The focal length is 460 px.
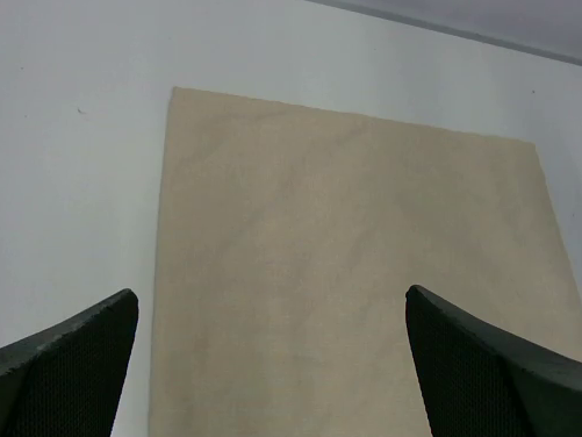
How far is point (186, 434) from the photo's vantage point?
36.5 centimetres

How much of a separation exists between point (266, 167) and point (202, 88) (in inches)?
4.60

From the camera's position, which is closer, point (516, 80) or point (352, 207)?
point (352, 207)

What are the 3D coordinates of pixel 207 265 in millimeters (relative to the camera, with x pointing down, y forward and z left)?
(45, 429, 79)

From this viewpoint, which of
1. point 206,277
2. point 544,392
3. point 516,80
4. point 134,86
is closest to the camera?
point 544,392

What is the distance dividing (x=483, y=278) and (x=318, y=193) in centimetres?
21.5

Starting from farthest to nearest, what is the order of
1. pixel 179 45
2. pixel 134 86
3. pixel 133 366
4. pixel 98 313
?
1. pixel 179 45
2. pixel 134 86
3. pixel 133 366
4. pixel 98 313

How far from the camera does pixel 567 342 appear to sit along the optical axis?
0.530m

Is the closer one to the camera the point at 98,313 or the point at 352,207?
the point at 98,313

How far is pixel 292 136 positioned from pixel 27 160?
272 mm

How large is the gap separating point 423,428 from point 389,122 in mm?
352

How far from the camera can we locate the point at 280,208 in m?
0.479

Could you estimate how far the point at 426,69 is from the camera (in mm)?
645

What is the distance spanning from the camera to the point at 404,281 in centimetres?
49.2

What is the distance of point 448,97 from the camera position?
635mm

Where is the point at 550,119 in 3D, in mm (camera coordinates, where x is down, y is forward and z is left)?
(-146, 688, -381)

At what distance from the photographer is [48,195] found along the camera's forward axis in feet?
1.340

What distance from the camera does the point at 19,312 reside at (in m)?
0.362

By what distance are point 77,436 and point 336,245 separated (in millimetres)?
396

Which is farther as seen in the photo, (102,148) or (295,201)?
(295,201)

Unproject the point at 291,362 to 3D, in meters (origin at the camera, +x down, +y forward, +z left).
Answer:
(0.133, 0.418, 0.000)

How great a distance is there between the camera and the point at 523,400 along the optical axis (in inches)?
3.08

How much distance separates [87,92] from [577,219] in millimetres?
627
